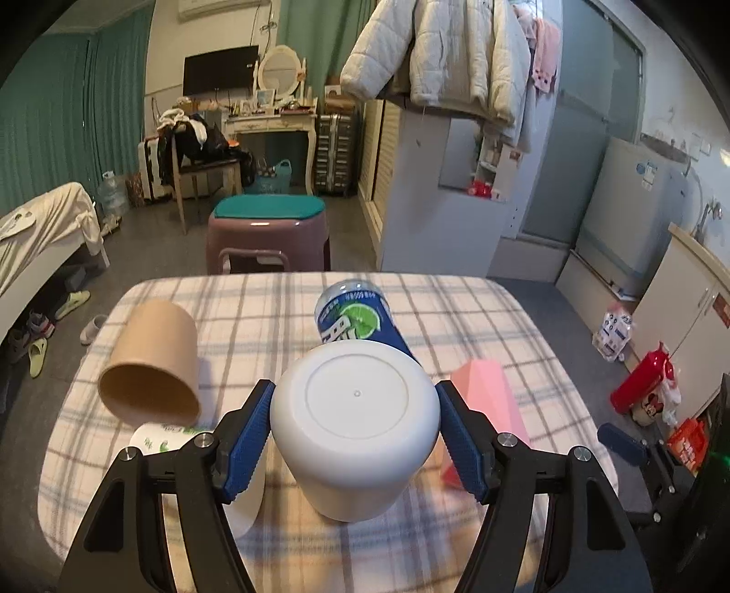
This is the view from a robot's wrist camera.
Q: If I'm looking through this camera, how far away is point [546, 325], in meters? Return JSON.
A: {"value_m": 1.193}
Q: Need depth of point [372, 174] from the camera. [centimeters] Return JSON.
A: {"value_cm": 176.4}
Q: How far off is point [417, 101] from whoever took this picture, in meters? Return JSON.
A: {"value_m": 0.682}
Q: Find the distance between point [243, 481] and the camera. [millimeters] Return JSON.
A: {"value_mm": 70}
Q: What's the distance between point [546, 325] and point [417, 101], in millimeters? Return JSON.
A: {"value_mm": 1184}
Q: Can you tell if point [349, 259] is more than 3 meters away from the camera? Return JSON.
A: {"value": false}
